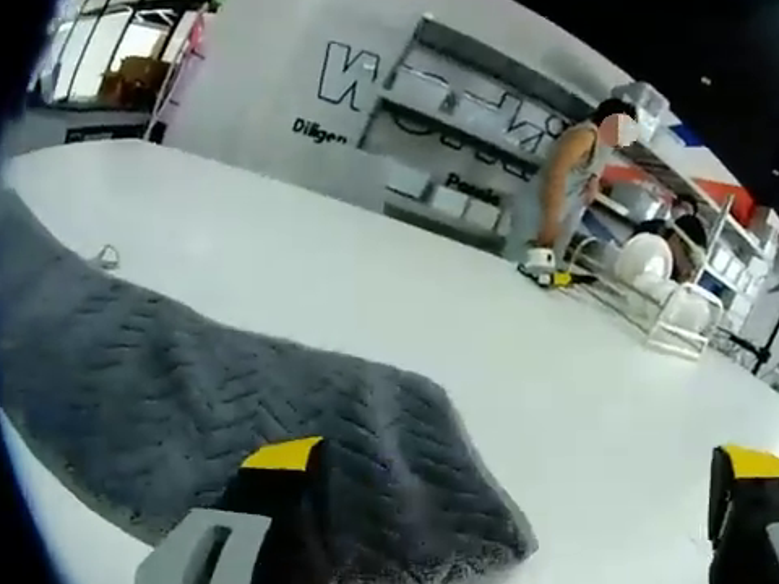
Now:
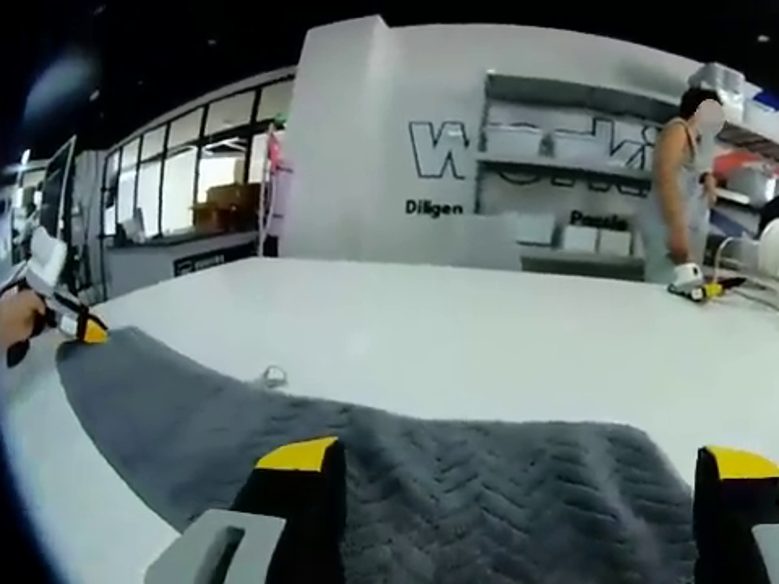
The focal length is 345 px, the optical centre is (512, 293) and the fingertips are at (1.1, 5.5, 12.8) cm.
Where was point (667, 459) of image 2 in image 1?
[459, 420]
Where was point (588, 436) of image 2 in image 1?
[376, 377]
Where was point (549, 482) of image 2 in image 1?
[327, 415]
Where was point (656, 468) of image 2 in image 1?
[442, 425]
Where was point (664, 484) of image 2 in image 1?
[447, 443]
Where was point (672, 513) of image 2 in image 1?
[451, 477]
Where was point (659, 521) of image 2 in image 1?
[437, 483]
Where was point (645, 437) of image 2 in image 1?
[440, 392]
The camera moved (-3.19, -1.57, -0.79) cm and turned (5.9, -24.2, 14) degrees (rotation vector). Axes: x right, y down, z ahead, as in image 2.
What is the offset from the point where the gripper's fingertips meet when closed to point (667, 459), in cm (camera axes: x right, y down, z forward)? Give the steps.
In image 1: (459, 420)
Lens distortion: too large to triangulate
Depth by eye ~ 20.5 cm
Right of the camera ~ 11.0 cm
Down from the camera ~ 11.7 cm
Offset = (right, down, depth) - fingertips = (11.0, 11.7, 20.5) - (1.1, 5.5, 12.8) = (9.9, 6.2, 7.7) cm
Between the fingers? no
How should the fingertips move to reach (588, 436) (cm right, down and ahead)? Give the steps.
In image 1: (376, 377)
Lens distortion: too large to triangulate
Depth by eye ~ 23.8 cm
Right of the camera ~ 5.7 cm
Down from the camera ~ 10.7 cm
Offset = (right, down, depth) - fingertips = (5.7, 10.7, 23.8) - (1.1, 5.5, 12.8) = (4.6, 5.2, 11.0) cm
Between the fingers? no
